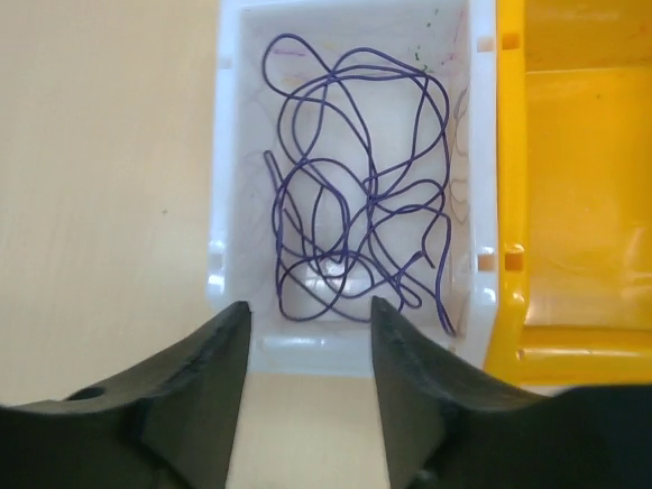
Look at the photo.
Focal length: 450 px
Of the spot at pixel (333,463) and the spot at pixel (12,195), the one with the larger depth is the spot at pixel (12,195).
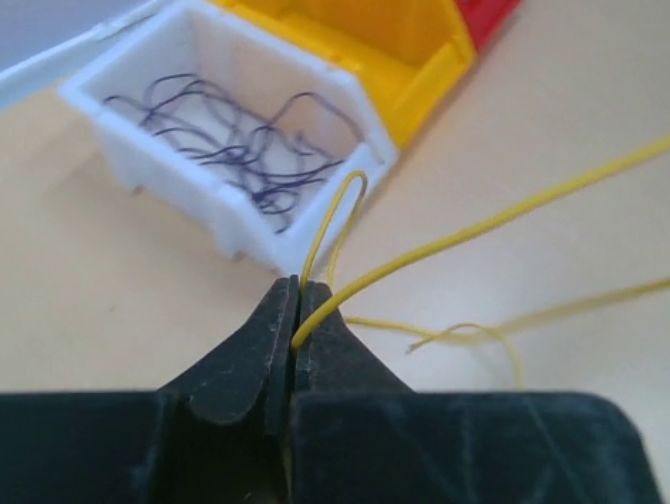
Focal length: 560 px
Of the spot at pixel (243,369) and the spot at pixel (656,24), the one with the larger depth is the spot at pixel (656,24).
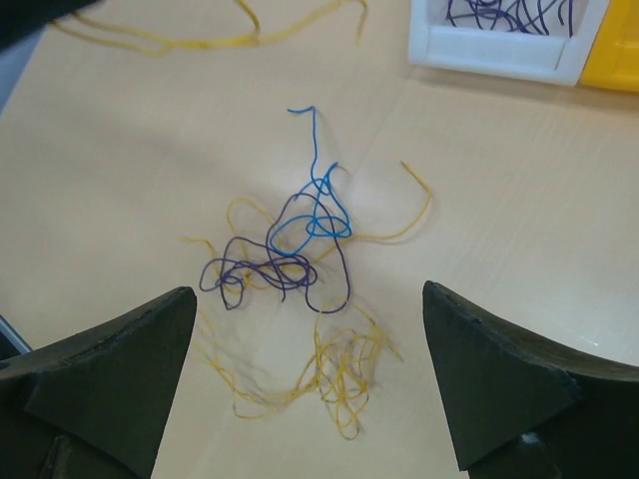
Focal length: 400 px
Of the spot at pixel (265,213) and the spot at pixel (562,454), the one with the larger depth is the spot at pixel (265,213).
